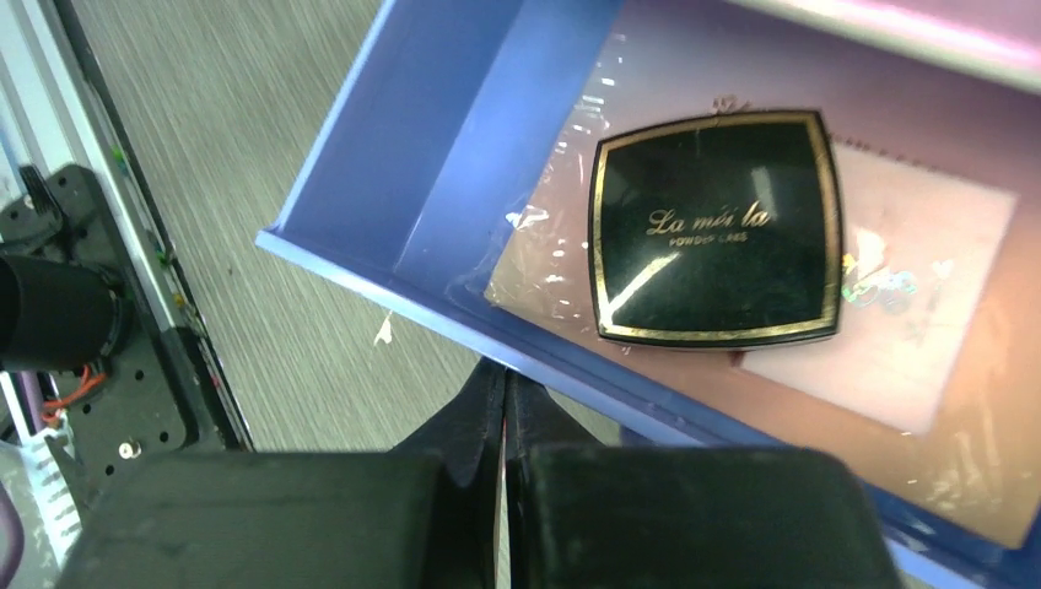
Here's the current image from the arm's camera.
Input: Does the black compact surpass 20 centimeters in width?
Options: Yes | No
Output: No
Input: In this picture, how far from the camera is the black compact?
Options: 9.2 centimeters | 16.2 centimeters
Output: 16.2 centimeters
